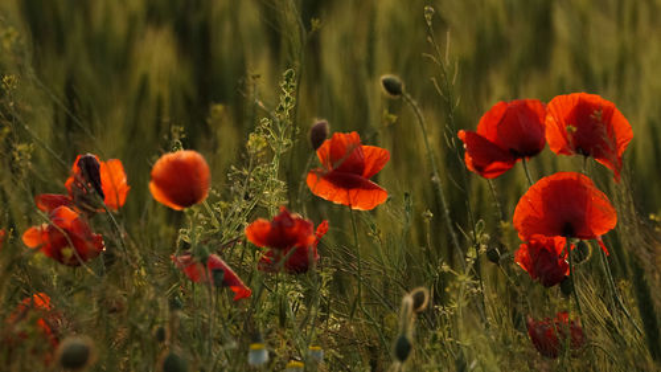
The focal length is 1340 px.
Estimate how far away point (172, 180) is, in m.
0.879
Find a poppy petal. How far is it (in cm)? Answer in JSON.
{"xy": [347, 189], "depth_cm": 102.0}
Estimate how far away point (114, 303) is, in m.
0.890
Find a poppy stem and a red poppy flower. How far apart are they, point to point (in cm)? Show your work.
Poppy stem: pixel (434, 171), depth ≈ 90.8 cm
Red poppy flower: pixel (563, 208), depth ≈ 97.8 cm
Offset in the image plane ≈ 10.3 cm
Depth offset = 97.8 - 90.8 = 7.0 cm
Distance = sqrt(offset in the image plane^2 + depth offset^2) = sqrt(10.3^2 + 7.0^2) = 12.5 cm
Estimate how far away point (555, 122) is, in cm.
105.1
